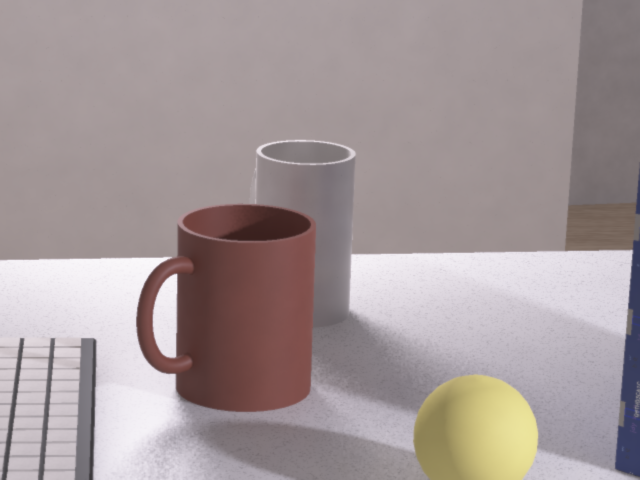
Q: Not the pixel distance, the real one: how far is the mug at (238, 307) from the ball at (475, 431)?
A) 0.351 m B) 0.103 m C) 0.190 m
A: C
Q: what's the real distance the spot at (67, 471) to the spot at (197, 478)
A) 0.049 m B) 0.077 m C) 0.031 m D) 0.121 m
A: B
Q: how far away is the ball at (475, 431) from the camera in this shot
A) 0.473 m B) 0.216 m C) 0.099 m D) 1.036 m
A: D
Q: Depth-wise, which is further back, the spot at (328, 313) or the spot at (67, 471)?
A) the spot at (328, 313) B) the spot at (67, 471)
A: A
